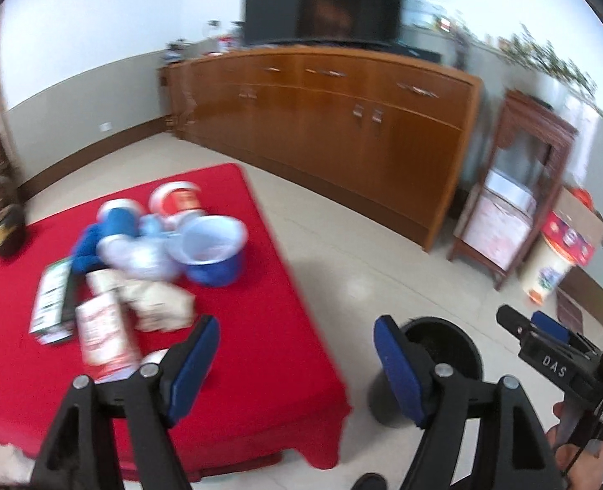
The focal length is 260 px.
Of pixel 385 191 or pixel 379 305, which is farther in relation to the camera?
pixel 385 191

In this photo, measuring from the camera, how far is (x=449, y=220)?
127.3cm

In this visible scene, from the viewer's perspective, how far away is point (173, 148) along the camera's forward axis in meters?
1.957

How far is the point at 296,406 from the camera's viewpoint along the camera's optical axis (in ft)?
0.645

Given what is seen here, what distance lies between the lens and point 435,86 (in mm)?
685

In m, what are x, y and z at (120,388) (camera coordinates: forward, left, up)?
(0.060, 0.060, -0.048)

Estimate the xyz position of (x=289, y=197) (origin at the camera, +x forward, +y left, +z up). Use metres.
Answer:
(1.334, 0.062, 0.251)

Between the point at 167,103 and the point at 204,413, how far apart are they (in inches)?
119.40

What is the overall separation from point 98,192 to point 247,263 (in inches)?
71.63

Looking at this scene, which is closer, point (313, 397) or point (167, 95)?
point (313, 397)

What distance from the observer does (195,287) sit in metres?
0.288

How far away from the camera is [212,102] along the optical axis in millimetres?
1542

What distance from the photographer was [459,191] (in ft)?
3.888

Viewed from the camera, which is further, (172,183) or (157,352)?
(172,183)

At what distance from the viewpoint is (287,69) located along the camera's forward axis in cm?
104.4

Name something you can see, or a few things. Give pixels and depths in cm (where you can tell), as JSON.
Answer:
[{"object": "blue bowl", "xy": [213, 251]}, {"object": "red-covered table", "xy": [259, 344], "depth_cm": 24.0}]

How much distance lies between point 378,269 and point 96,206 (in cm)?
94.8

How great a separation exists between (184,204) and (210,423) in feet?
0.930
